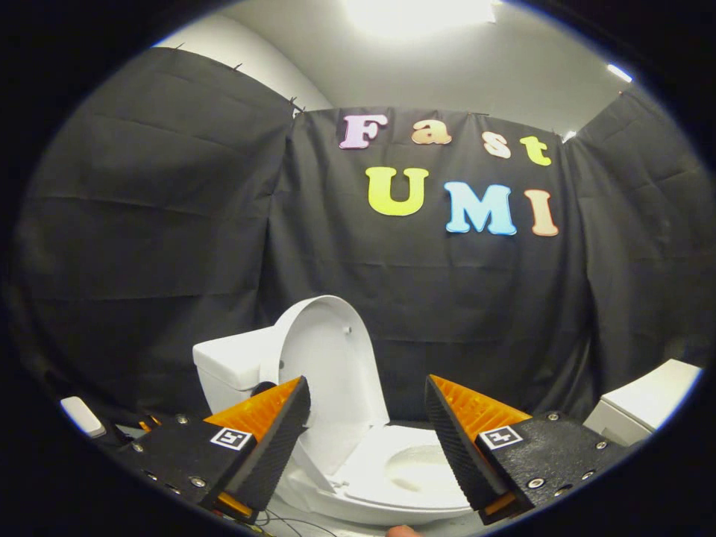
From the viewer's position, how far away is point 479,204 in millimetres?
1151

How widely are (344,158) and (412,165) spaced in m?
0.383

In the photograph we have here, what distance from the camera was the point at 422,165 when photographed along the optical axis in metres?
1.236

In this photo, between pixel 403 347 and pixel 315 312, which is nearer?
pixel 315 312

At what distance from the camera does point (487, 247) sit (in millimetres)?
1104

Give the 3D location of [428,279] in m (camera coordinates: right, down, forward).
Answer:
(0.333, 0.057, 1.122)

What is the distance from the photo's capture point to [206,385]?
272 mm

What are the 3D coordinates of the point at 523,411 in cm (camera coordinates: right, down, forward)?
(94.6, 94.5, 92.6)

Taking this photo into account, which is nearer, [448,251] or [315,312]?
[315,312]

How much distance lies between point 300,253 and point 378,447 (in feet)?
3.341

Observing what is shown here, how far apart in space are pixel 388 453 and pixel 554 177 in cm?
177.1

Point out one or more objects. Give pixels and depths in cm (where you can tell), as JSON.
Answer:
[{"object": "white tank", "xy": [228, 365], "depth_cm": 25.9}, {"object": "white toilet", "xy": [396, 477]}]

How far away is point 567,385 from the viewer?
29.17 inches

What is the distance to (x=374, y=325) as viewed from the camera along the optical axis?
1.119 meters

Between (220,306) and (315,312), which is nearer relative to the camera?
(315,312)

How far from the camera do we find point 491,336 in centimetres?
102.7

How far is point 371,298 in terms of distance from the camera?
45.11 inches

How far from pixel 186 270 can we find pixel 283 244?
511 mm
